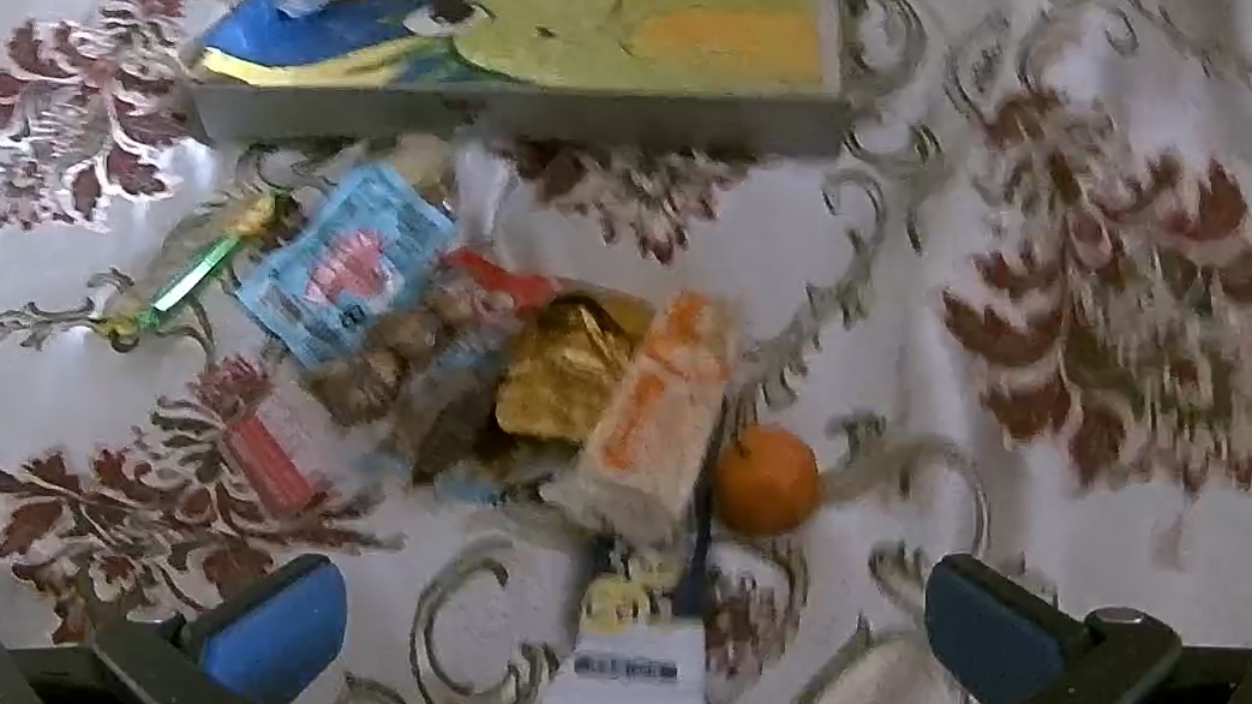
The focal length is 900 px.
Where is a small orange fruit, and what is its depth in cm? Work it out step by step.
Pixel: (768, 470)
Edge pixels: (766, 424), (766, 536)
Size in the image = 536 - 424 = 112 px
Real size ≈ 3.7 cm
Distance from the camera = focal length * real size / size in the image = 900 * 3.7 / 112 = 29.7 cm
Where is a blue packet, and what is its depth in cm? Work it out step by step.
Pixel: (361, 258)
Edge pixels: (278, 337), (417, 194)
Size in the image = sqrt((417 - 278)^2 + (337 - 194)^2) = 199 px
Real size ≈ 8.8 cm
Distance from the camera = focal length * real size / size in the image = 900 * 8.8 / 199 = 39.8 cm
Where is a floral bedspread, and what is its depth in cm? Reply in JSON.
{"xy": [1115, 312], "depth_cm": 28.7}
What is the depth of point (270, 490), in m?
0.32
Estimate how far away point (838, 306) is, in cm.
38.7
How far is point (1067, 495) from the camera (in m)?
0.27
